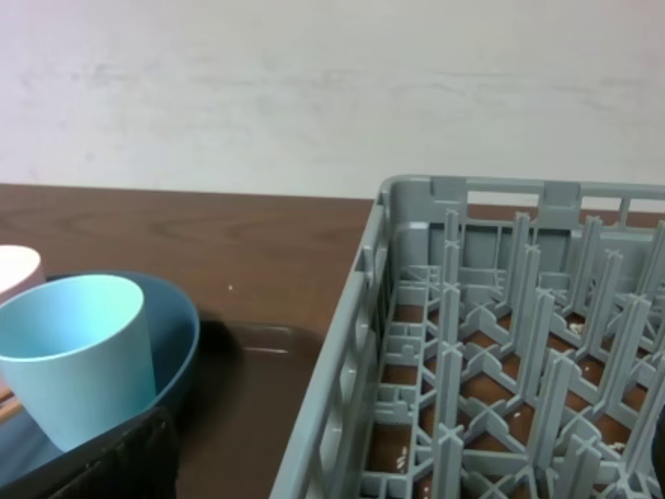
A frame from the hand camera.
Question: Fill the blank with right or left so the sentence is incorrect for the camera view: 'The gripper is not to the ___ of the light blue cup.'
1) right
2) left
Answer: 1) right

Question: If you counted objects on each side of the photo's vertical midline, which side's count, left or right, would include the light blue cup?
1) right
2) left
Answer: 2) left

